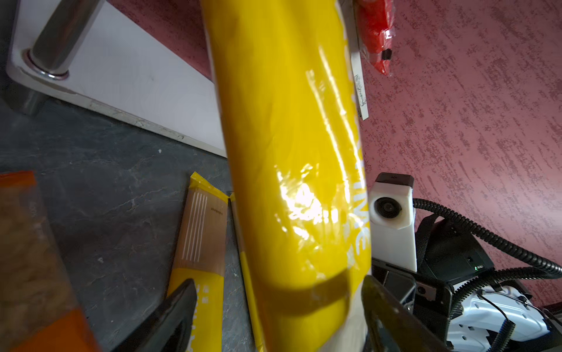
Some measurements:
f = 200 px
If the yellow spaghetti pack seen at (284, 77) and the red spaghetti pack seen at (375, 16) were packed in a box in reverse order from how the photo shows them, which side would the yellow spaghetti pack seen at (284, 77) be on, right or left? right
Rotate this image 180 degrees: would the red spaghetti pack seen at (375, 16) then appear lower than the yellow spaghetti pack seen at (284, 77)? yes
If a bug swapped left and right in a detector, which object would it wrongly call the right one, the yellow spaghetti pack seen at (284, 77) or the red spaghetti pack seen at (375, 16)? the yellow spaghetti pack
